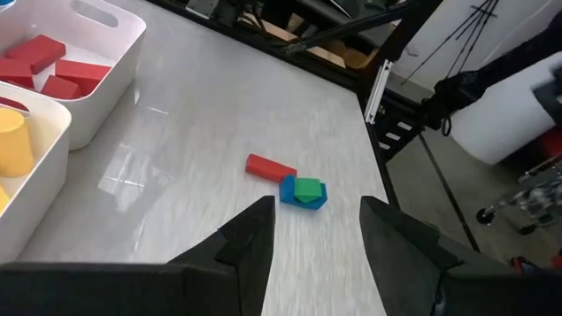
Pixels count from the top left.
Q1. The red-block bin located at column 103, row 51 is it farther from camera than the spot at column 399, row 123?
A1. No

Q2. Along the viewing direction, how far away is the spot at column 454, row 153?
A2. 270.1 centimeters

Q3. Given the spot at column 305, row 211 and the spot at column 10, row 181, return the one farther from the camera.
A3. The spot at column 305, row 211

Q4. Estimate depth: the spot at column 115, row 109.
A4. 37.6 centimeters

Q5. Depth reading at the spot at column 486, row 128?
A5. 252.2 centimeters

